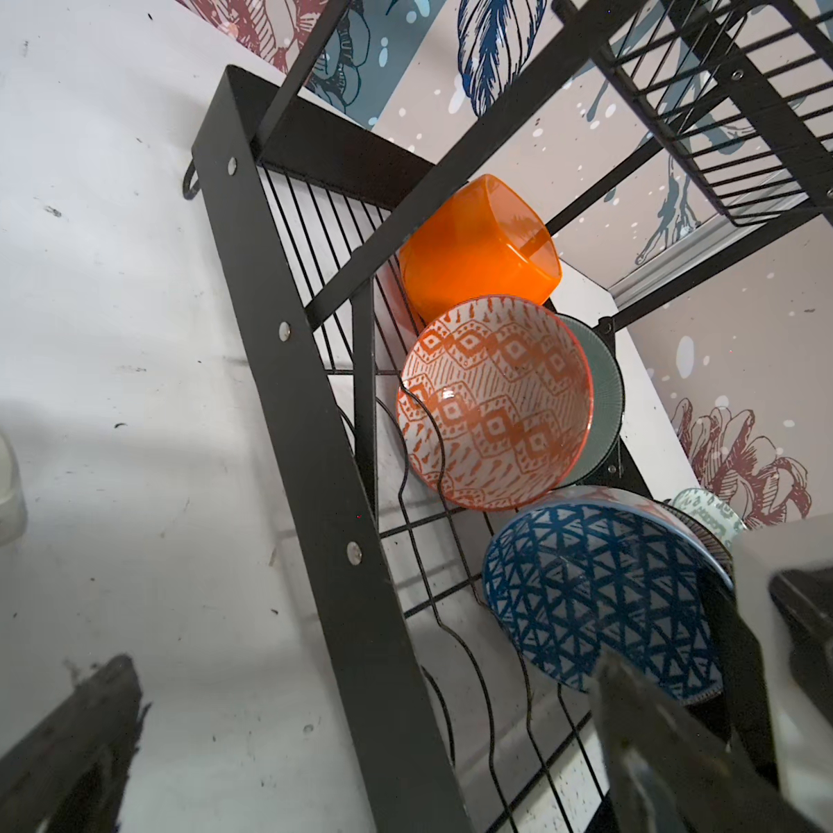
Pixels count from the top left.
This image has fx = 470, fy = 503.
Do we move right or left to line up with the orange bowl seen at 479,245?
A. left
B. right
B. right
Is the orange bowl seen at 479,245 beyond where the jaws end up after a 10 centimeters advance along their pointing direction?
A. No
B. Yes
B. Yes
Which direction, up or down in its own view, must the hand go to point right at the orange bowl seen at 479,245?
A. down
B. up
B. up
